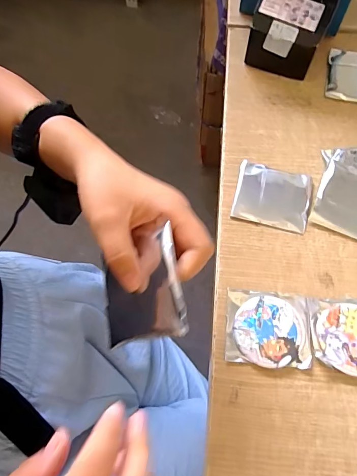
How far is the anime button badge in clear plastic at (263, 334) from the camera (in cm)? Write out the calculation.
Edge pixels: (226, 330), (309, 330)
Real size ≈ 7.8 cm
Apparent size = 309 - 226 = 83 px
Focal length ≈ 360 px
Distance = focal length × real size / apparent size = 360 × 7.8 / 83 = 33.8 cm
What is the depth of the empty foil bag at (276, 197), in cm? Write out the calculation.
Edge pixels: (236, 188), (309, 206)
Real size ≈ 8.2 cm
Apparent size = √((309 - 236)² + (206 - 188)²) = 75 px
Distance = focal length × real size / apparent size = 360 × 8.2 / 75 = 39.4 cm
